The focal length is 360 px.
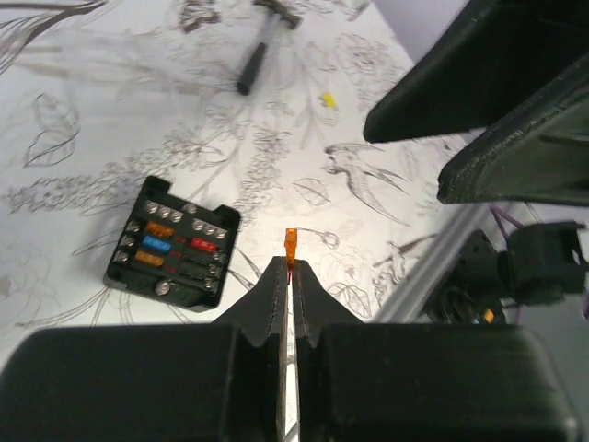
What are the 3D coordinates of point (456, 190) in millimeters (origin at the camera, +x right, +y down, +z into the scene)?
(53, -10, 117)

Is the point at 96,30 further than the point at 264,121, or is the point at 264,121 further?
the point at 264,121

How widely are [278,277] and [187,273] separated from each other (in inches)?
7.21

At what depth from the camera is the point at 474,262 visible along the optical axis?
47.5 centimetres

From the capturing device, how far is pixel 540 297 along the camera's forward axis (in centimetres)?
40.2

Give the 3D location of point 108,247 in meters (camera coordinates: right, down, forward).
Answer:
(-0.147, 0.020, 0.281)

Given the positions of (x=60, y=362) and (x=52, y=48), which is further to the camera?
(x=52, y=48)

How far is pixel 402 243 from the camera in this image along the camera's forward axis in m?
0.467

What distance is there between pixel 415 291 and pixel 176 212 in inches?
12.10

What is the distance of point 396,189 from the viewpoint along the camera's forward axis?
0.496 meters

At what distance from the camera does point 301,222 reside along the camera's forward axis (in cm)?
39.0

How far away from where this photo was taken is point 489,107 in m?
0.169

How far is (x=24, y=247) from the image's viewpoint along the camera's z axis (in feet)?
0.828

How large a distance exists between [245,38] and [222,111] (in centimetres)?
11.9

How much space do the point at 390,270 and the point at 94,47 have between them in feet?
1.273

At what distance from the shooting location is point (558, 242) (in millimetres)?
387

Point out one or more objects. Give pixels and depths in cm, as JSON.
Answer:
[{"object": "small orange fuse", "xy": [292, 243], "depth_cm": 14.3}]
